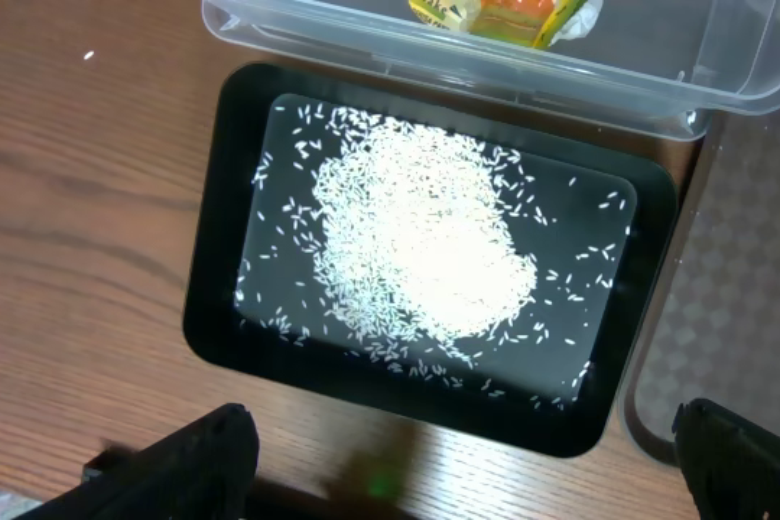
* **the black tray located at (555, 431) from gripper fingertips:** 24.0 cm
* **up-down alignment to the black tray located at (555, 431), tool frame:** 16.8 cm down
